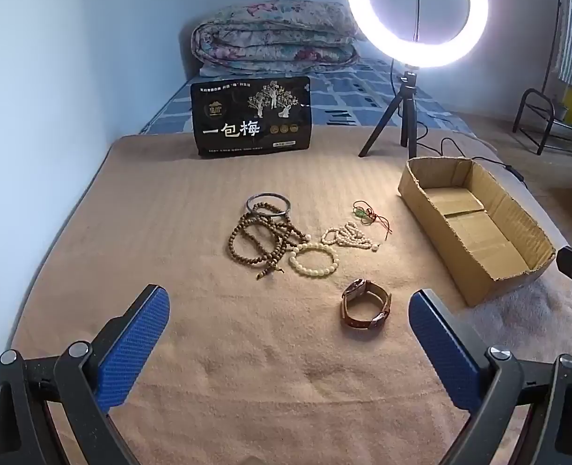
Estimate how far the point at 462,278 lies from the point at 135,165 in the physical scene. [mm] Approx. 628 millimetres
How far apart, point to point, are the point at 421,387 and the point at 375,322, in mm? Approx. 94 millimetres
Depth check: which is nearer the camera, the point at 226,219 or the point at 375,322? The point at 375,322
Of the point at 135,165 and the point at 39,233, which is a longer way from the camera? The point at 135,165
